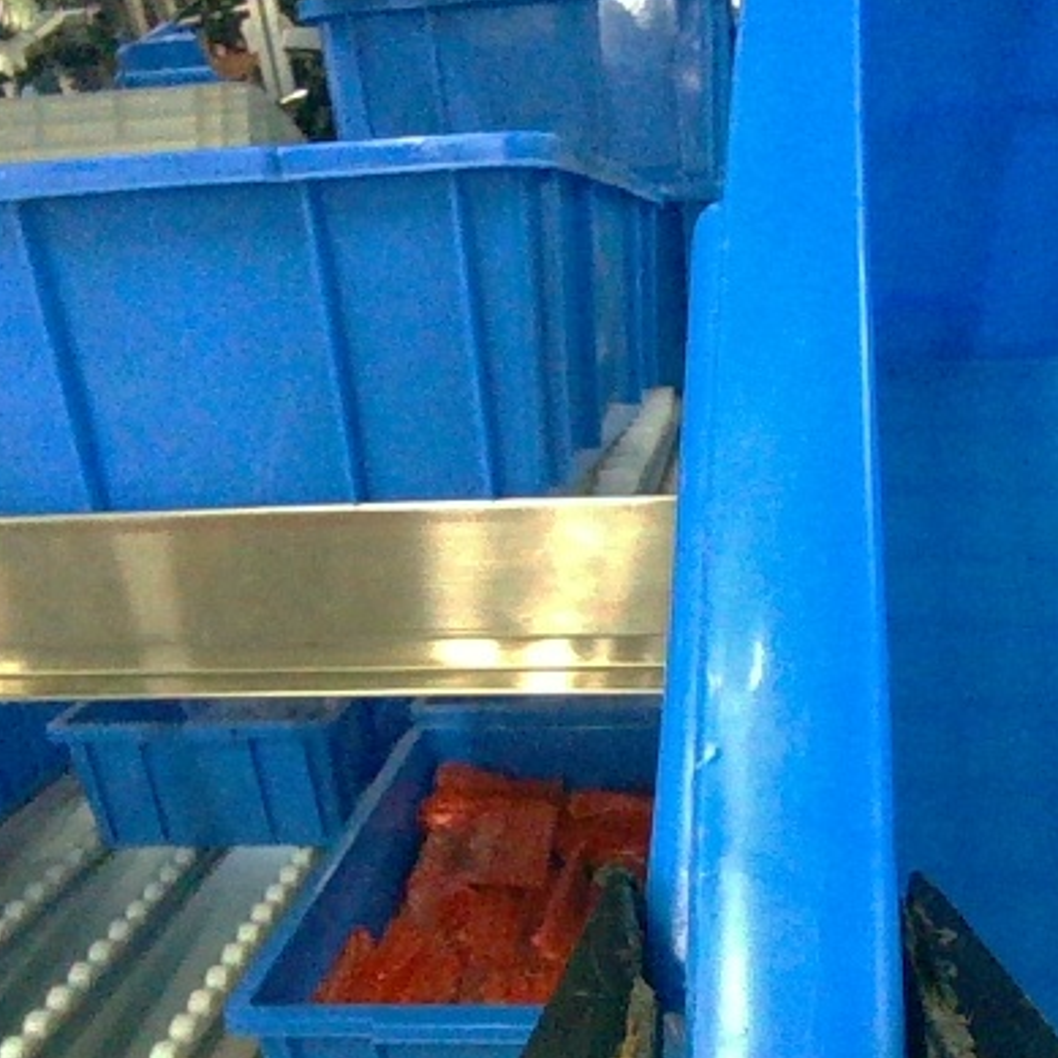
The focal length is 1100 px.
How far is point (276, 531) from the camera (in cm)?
52.5
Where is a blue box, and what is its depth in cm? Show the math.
Position in the image: (455, 289)
Endpoints: (235, 152), (254, 505)
Size in pixels = sqrt((254 - 235)^2 + (505 - 152)^2) = 354 px
Real size: about 15.8 cm
Depth = focal length * real size / size in pixels = 1100 * 15.8 / 354 = 49.1 cm
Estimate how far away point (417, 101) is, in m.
0.93
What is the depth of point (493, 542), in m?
0.52
